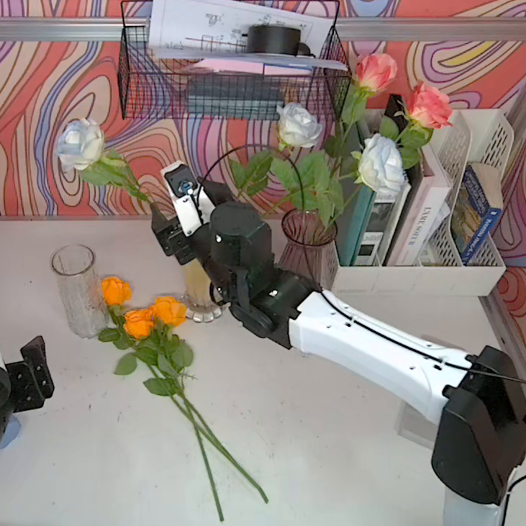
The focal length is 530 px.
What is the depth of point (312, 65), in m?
0.846
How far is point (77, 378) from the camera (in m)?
0.978
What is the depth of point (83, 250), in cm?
92.7
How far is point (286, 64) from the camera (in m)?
0.841
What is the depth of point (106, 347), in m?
1.003
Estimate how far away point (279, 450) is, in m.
0.888
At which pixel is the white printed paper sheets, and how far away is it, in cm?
(180, 21), 86.5 cm
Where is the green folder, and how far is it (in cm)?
(358, 198), 89.7 cm
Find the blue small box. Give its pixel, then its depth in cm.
(473, 220), 103.0 cm
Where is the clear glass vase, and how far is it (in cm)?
(79, 286), 90.6 cm
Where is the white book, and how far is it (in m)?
(431, 198), 0.914 m
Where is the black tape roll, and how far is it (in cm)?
(274, 39), 83.5 cm
